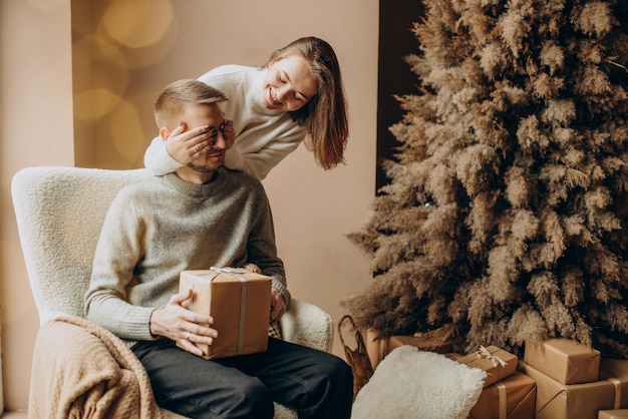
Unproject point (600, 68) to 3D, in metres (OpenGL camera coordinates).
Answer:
(0.94, 0.46, -1.72)

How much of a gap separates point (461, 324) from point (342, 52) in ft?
4.06

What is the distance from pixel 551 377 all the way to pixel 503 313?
0.26 metres

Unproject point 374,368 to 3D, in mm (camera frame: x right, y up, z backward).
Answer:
(245, -643, -2113)

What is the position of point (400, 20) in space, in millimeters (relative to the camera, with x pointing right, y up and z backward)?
(380, 827, -2285)

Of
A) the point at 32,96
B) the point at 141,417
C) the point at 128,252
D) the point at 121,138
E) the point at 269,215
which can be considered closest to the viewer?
the point at 141,417

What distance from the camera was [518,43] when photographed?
5.51ft

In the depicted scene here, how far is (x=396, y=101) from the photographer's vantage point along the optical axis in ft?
7.60

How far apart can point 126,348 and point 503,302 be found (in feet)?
4.17

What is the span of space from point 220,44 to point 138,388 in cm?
160

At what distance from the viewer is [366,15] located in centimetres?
227

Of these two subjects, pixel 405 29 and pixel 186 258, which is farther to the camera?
pixel 405 29

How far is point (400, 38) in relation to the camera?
7.53 feet

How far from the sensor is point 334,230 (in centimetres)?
238

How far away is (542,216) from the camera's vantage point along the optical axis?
5.73 ft

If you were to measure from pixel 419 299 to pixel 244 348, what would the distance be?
3.36ft

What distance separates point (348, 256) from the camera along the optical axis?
2.41 m

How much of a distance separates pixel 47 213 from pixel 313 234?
1.24 m

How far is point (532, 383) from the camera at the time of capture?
1.71m

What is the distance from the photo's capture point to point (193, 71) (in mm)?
2217

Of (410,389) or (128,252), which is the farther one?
(410,389)

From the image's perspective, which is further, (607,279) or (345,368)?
(607,279)

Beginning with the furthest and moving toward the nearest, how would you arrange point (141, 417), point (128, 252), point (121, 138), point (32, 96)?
point (121, 138)
point (32, 96)
point (128, 252)
point (141, 417)
